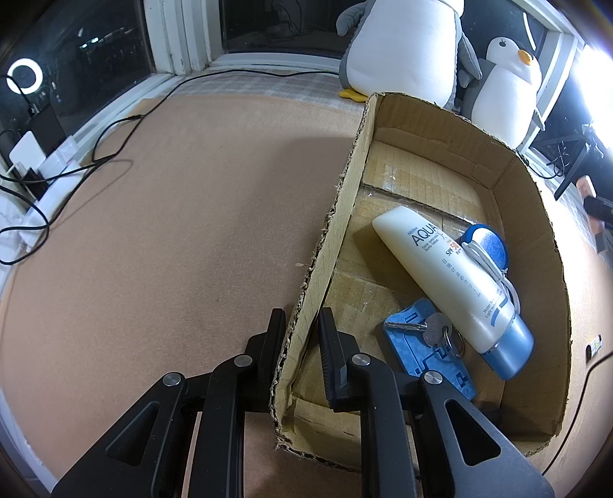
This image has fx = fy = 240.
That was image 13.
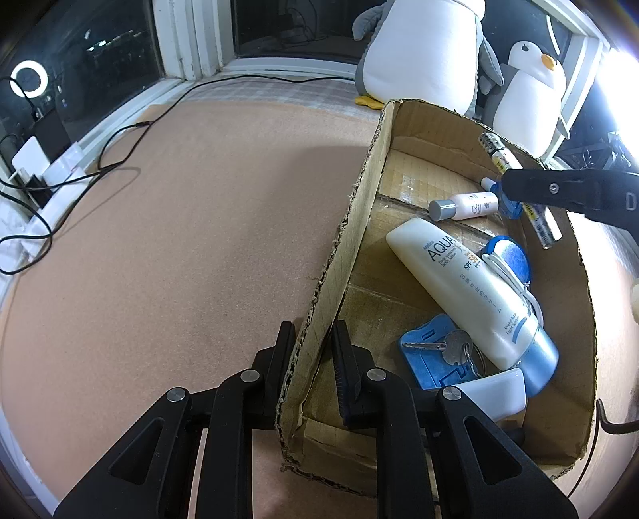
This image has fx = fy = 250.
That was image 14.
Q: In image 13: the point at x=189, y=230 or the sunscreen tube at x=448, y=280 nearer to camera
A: The sunscreen tube at x=448, y=280
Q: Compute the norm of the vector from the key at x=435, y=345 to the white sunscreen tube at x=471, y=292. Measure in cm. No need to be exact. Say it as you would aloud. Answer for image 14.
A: Four centimetres
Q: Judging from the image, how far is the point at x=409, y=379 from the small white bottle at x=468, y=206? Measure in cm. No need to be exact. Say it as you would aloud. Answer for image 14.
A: Thirteen centimetres
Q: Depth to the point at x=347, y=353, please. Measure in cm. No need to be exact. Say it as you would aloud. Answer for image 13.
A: Nine centimetres
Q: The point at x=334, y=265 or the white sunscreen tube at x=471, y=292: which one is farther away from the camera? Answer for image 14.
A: The white sunscreen tube at x=471, y=292
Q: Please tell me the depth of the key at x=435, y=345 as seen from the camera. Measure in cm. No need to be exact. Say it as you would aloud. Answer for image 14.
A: Twelve centimetres
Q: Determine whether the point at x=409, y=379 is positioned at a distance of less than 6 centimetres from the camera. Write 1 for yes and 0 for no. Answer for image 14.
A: 0
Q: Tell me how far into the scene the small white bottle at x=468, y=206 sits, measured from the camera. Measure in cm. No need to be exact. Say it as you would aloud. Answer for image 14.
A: Sixteen centimetres
